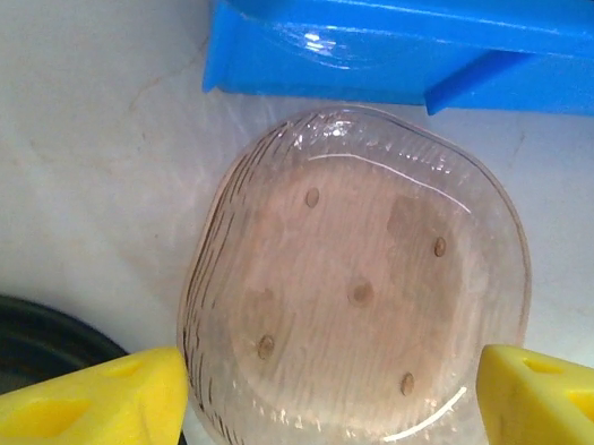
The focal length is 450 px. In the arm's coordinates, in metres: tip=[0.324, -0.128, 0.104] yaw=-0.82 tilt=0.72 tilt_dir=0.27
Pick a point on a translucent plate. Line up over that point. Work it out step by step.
Translucent plate: pixel (362, 263)
Going straight down, the gripper lands at: (248, 330)
Error right in the image ≈ 0.049 m
Error up in the image ≈ 0.026 m
Image right, in the arm's axes = (cos(yaw), sin(yaw)) = (cos(-0.82), sin(-0.82)) = (0.682, -0.731)
Image up, in the arm's axes = (-sin(yaw), cos(yaw)) = (0.731, 0.682)
Move = error right · image right + error up · image up = 0.049 · (0.682, -0.731) + 0.026 · (0.731, 0.682) = (0.052, -0.018) m
Target = tip + move = (0.324, -0.128) + (0.052, -0.018) = (0.376, -0.146) m
Distance to move = √(0.052² + (-0.018)²) = 0.055 m
Lined up to begin with (within 0.02 m)? 0.055 ≥ 0.02, so no
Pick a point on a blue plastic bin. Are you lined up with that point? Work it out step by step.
Blue plastic bin: pixel (312, 23)
Going straight down, the gripper lands at: (248, 330)
Error right in the image ≈ -0.005 m (measured parallel to the ground, though from here the point appears right of the landing spot)
Error up in the image ≈ 0.075 m
Image right, in the arm's axes = (cos(yaw), sin(yaw)) = (cos(-0.82), sin(-0.82)) = (0.682, -0.731)
Image up, in the arm's axes = (-sin(yaw), cos(yaw)) = (0.731, 0.682)
Move = error right · image right + error up · image up = -0.005 · (0.682, -0.731) + 0.075 · (0.731, 0.682) = (0.051, 0.055) m
Target = tip + move = (0.324, -0.128) + (0.051, 0.055) = (0.375, -0.073) m
Distance to move = √(0.051² + 0.055²) = 0.075 m
Lined up (within 0.02 m)? 0.075 ≥ 0.02, so no
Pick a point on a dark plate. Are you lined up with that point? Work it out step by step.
Dark plate: pixel (20, 344)
Going straight down, the gripper lands at: (248, 330)
Error right in the image ≈ -0.073 m
Error up in the image ≈ 0.000 m
Image right, in the arm's axes = (cos(yaw), sin(yaw)) = (cos(-0.82), sin(-0.82)) = (0.682, -0.731)
Image up, in the arm's axes = (-sin(yaw), cos(yaw)) = (0.731, 0.682)
Move = error right · image right + error up · image up = -0.073 · (0.682, -0.731) + 0.000 · (0.731, 0.682) = (-0.050, 0.053) m
Target = tip + move = (0.324, -0.128) + (-0.050, 0.053) = (0.274, -0.075) m
Distance to move = √((-0.050)² + 0.053²) = 0.073 m
Lined up (within 0.02 m)? 0.073 ≥ 0.02, so no
